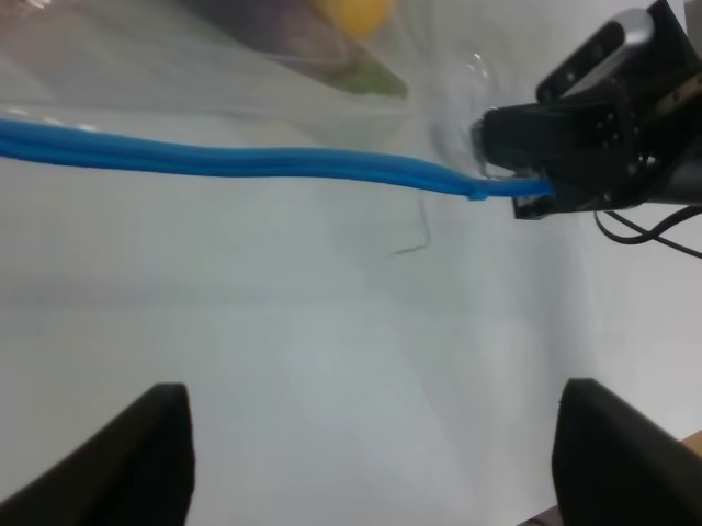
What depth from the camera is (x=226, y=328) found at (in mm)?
314

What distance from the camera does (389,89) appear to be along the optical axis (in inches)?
16.20

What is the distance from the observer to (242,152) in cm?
33.2

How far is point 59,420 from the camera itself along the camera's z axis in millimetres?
265

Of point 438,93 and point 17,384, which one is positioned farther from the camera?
point 438,93

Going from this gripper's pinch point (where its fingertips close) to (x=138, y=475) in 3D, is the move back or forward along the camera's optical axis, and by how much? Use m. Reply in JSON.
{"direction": "back", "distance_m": 0.028}

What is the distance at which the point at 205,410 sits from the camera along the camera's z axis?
0.303 m

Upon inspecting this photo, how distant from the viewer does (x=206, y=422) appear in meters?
0.303

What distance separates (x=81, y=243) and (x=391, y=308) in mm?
173

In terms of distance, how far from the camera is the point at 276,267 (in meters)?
0.336

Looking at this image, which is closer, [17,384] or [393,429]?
[17,384]

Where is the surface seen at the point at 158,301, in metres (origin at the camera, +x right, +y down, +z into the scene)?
(-0.088, 0.015, 0.296)

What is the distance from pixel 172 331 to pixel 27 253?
67 millimetres

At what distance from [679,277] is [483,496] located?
31.3 cm

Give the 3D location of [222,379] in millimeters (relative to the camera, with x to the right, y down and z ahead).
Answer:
(-63, 52, 310)

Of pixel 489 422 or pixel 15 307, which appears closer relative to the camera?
pixel 15 307

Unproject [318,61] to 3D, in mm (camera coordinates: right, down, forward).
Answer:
(-22, -116, 376)

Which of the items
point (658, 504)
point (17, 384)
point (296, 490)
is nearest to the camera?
point (658, 504)

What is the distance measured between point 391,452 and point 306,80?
210 millimetres

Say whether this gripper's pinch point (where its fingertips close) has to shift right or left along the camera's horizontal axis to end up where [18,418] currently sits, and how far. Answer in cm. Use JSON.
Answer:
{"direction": "left", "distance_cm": 13.3}

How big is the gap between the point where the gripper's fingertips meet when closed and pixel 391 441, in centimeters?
25.4

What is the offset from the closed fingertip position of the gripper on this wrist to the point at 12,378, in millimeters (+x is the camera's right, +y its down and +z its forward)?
(-135, 13, 134)

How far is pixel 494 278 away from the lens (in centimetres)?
45.0

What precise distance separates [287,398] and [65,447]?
0.105m

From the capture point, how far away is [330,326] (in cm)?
35.4

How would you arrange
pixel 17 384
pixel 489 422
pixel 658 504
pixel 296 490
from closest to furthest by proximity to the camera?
1. pixel 658 504
2. pixel 17 384
3. pixel 296 490
4. pixel 489 422

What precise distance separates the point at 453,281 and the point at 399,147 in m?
0.091
